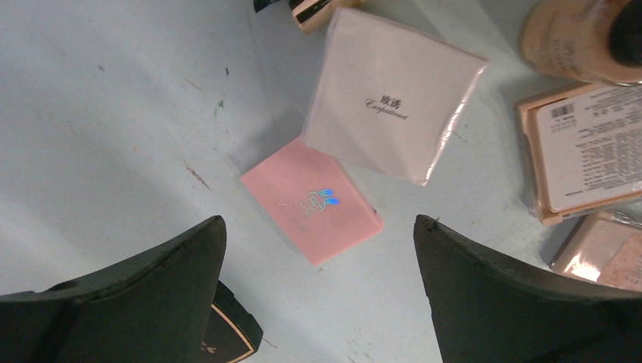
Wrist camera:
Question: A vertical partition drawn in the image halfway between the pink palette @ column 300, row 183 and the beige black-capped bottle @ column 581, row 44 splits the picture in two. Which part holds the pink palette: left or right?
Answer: left

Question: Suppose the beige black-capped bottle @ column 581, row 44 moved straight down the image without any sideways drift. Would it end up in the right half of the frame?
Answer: yes

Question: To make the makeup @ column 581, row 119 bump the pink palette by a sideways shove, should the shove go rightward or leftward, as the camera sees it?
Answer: leftward

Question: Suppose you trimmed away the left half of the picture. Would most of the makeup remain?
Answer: yes

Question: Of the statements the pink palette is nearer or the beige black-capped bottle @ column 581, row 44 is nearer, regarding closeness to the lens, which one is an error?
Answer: the pink palette is nearer

